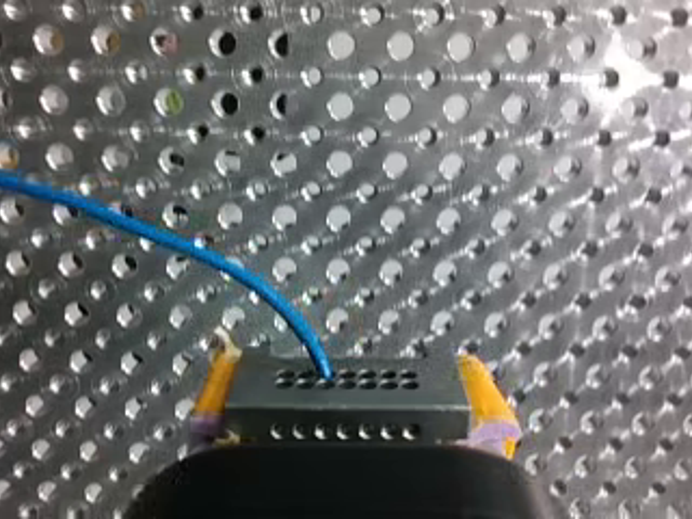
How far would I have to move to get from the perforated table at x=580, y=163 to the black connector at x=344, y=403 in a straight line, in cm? 15.1 centimeters
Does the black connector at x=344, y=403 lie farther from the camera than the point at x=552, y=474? No
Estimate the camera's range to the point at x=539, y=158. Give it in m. 0.230 meters
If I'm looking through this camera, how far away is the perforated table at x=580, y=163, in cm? 23.0 centimeters
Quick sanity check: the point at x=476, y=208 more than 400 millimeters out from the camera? No
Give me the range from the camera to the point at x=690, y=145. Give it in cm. 22.8 centimeters
